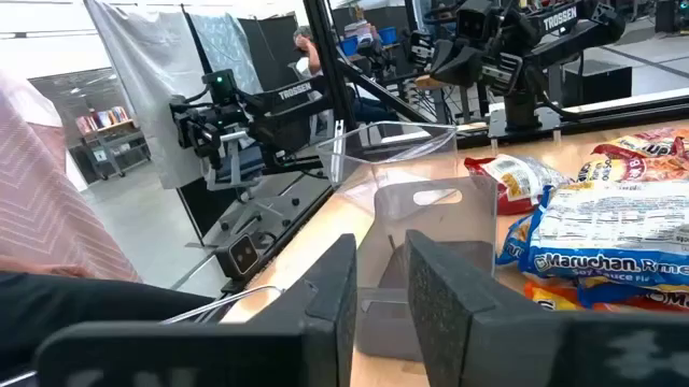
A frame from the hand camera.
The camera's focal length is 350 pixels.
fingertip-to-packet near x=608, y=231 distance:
24 cm.
